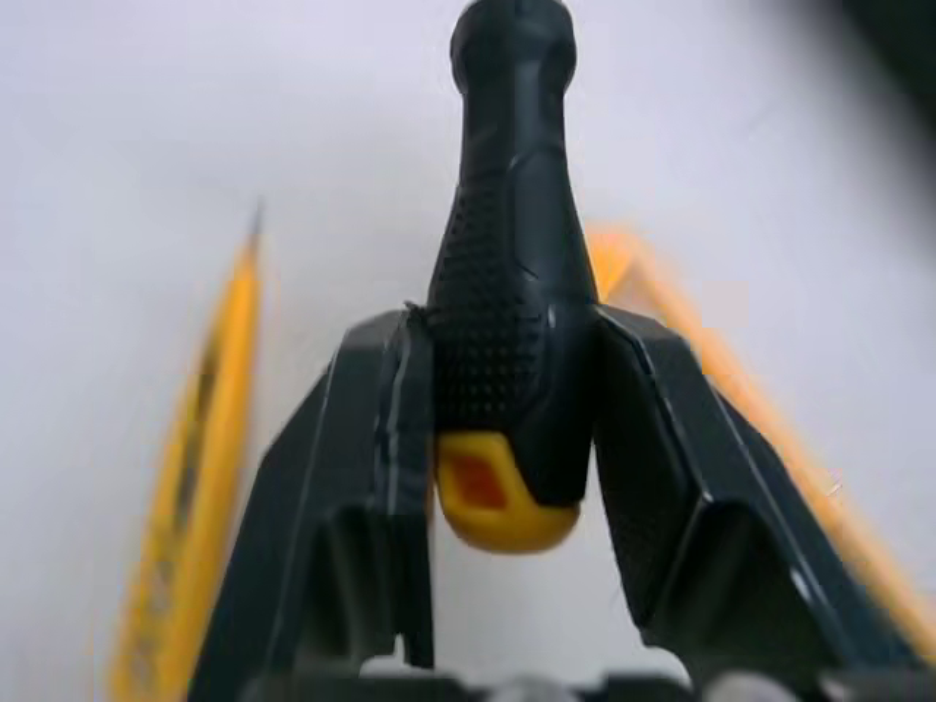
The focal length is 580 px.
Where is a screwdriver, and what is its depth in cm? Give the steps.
Position in the image: (512, 288)
Edges: (433, 276), (591, 276)
Apparent size = 591 − 433 = 158 px
Physical size ≈ 2.3 cm
Depth = focal length × physical size ÷ apparent size = 580 × 2.3 ÷ 158 = 8.4 cm
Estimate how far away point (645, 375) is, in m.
0.067
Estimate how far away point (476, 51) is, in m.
0.092
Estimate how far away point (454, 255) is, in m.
0.086
